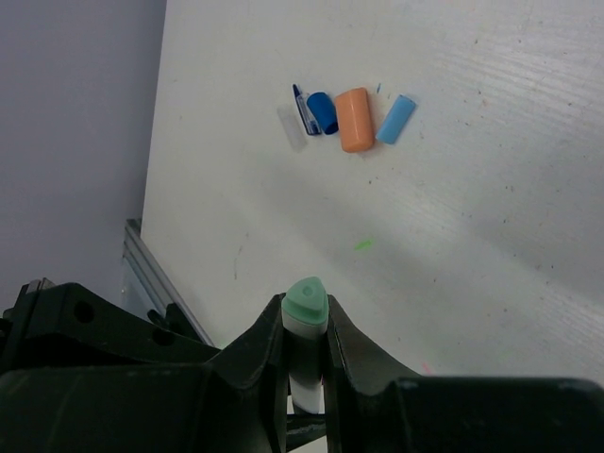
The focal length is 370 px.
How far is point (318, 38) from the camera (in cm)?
28.4
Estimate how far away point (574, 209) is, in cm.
17.9
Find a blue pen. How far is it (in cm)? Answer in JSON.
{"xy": [311, 126], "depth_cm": 29.3}
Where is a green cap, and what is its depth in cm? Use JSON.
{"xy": [305, 302], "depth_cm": 11.7}
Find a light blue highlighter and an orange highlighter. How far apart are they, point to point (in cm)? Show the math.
Light blue highlighter: pixel (403, 108), depth ≈ 23.2 cm
Orange highlighter: pixel (353, 113), depth ≈ 24.8 cm
Difference in the image plane ≈ 3.0 cm
Depth difference = 24.8 - 23.2 = 1.6 cm
Straight-line distance = √(difference in the image plane² + depth difference²) = √(3.0² + 1.6²) = 3.4 cm
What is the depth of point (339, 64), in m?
0.273
